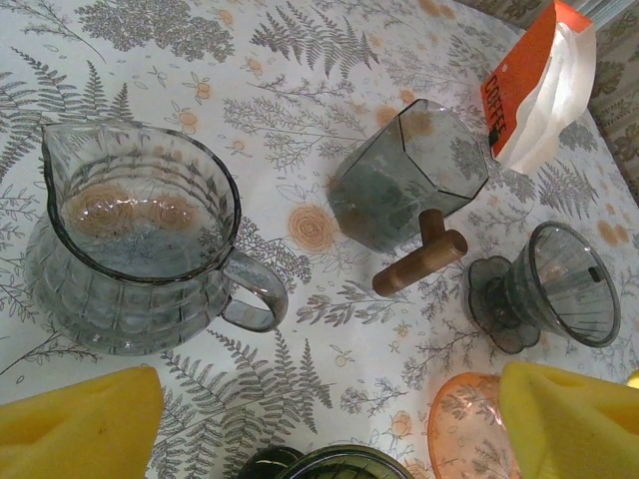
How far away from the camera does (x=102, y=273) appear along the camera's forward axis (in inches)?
5.78

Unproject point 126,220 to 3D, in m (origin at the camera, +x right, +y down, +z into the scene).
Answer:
(-0.126, -0.013, 0.248)

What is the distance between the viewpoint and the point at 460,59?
54.0 centimetres

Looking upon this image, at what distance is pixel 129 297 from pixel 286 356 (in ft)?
0.408

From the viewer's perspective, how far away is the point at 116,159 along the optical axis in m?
0.193

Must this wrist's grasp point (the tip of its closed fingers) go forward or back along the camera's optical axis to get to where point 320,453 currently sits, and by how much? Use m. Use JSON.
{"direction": "forward", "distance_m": 0.075}

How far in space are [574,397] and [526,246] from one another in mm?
262

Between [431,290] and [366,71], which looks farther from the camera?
[366,71]

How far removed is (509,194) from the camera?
18.32 inches

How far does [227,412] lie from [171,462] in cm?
3.8

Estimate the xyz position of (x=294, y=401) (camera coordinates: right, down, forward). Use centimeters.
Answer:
(-1.9, 10.6, 25.5)

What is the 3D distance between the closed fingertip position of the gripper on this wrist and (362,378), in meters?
0.203

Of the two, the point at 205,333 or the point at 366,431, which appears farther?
the point at 366,431

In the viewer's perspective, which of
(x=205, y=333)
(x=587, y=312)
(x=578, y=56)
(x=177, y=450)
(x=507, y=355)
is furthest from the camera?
(x=578, y=56)

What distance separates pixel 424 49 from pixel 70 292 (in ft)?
1.628

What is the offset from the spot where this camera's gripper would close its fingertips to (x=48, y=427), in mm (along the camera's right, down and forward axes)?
(-53, 0, -22)

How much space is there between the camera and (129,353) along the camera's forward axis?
0.206 meters

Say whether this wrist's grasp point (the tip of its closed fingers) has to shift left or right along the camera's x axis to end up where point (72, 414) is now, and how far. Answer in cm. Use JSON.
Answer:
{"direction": "left", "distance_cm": 4.6}

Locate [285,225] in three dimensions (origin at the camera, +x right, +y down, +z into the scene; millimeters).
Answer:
(-29, -12, 304)

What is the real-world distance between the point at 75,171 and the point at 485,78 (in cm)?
54.8

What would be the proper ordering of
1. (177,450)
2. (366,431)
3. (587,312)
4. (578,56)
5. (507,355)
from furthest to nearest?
(578,56) → (507,355) → (587,312) → (366,431) → (177,450)

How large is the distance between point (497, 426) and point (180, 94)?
37.6cm

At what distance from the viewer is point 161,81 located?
11.91 inches

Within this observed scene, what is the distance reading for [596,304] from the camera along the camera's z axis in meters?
0.333

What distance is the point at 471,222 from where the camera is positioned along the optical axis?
0.411 metres

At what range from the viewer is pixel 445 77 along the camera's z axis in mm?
502

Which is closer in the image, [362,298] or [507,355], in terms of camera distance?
[362,298]
